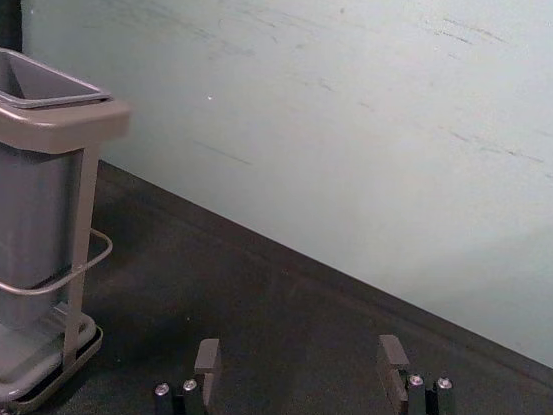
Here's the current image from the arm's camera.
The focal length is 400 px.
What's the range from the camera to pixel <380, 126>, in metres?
approx. 0.641 m
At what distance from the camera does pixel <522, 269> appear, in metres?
approx. 0.651 m
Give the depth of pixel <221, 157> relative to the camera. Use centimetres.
approx. 74.8 cm
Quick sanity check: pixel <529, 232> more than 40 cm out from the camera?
yes
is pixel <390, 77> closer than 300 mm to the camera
no
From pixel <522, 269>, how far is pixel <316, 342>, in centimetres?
approx. 49.8 cm
